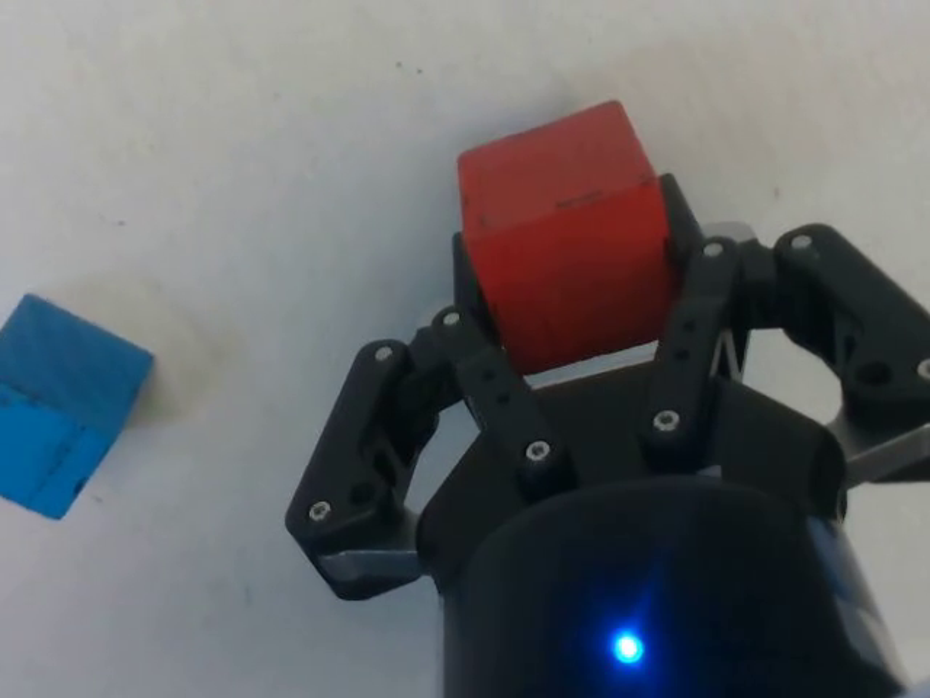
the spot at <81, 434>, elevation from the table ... 5 cm
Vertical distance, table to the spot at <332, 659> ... 0 cm
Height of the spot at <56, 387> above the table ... 4 cm
